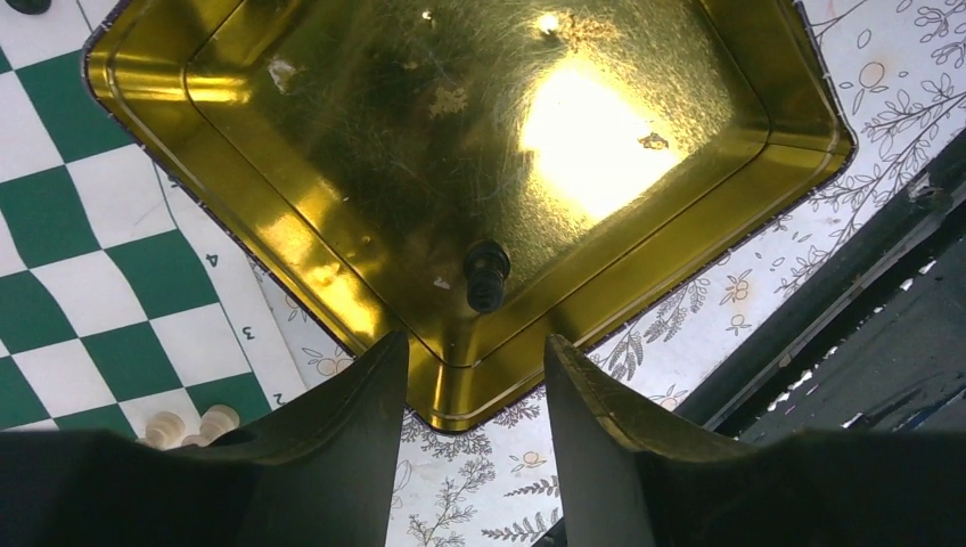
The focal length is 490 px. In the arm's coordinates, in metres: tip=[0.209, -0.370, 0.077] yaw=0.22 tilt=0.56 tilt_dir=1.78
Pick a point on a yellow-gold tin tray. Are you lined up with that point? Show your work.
Yellow-gold tin tray: pixel (591, 133)
Spot straight below the gripper: (479, 306)
Offset right in the image ≈ 0.044 m
Offset up in the image ≈ 0.058 m
Image right, in the arm's axes = (cos(yaw), sin(yaw)) = (cos(0.22), sin(0.22)) = (0.976, 0.218)
Image up, in the arm's axes = (-sin(yaw), cos(yaw)) = (-0.218, 0.976)
Move = offset right * image right + offset up * image up = 0.044 * (0.976, 0.218) + 0.058 * (-0.218, 0.976) = (0.030, 0.066) m
Target = tip + move = (0.209, -0.370) + (0.030, 0.066) = (0.239, -0.304) m
Length of the move = sqrt(0.030^2 + 0.066^2) = 0.072 m
Lined up (within 0.02 m)? 0.072 >= 0.02, so no
